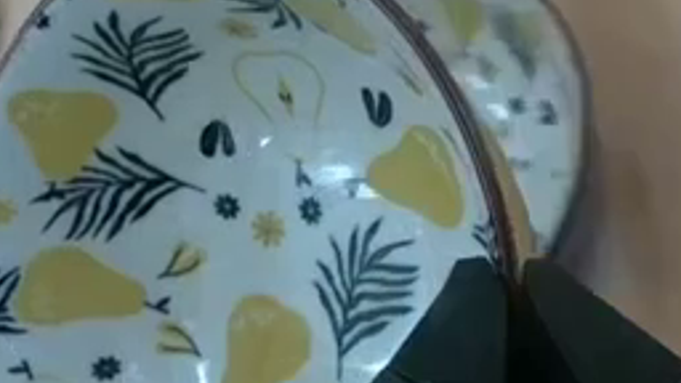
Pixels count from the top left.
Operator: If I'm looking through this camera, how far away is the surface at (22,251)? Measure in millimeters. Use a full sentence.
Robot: Measured from the camera, the surface at (22,251) is 166 millimeters away.
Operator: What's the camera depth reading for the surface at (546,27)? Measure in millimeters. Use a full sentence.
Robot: The estimated depth of the surface at (546,27) from the camera is 230 millimeters.
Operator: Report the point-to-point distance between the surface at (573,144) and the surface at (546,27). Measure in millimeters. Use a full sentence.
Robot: The direct distance between the surface at (573,144) and the surface at (546,27) works out to 36 millimeters.
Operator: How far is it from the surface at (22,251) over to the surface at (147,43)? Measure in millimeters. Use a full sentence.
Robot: The Euclidean distance from the surface at (22,251) to the surface at (147,43) measures 46 millimeters.
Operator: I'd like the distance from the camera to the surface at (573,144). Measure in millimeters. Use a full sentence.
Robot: The surface at (573,144) has a depth from the camera of 245 millimeters.
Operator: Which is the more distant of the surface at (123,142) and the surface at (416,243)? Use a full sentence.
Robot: As for the surface at (123,142) and the surface at (416,243), the farther away is the surface at (123,142).
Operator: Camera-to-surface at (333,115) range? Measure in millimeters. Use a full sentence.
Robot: In this image, the depth of the surface at (333,115) is roughly 145 millimeters.
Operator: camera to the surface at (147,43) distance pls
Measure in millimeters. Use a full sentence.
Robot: From the viewpoint of this photo, the surface at (147,43) is 152 millimeters away.
